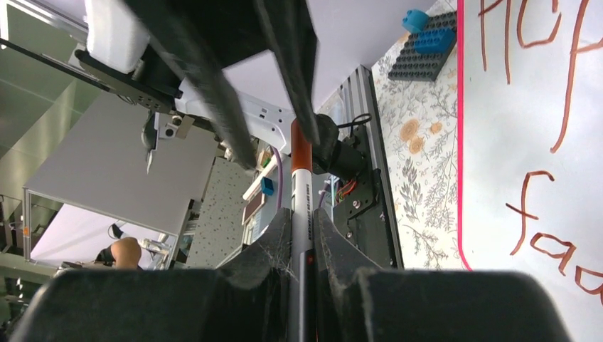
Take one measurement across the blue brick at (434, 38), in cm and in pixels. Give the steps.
Real size ≈ 3.8 cm
Endpoints: (434, 29), (435, 52)
Apparent size = sqrt((435 - 434)^2 + (52 - 29)^2) = 23 px
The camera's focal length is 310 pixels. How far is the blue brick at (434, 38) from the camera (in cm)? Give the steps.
Distance = focal length * real size / apparent size = 310 * 3.8 / 23 = 51.2 cm
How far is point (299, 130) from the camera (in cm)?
17.8
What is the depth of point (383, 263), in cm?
44.2
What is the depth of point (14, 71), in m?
2.877
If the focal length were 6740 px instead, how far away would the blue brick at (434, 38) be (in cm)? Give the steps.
Distance = focal length * real size / apparent size = 6740 * 3.8 / 23 = 1113.6 cm
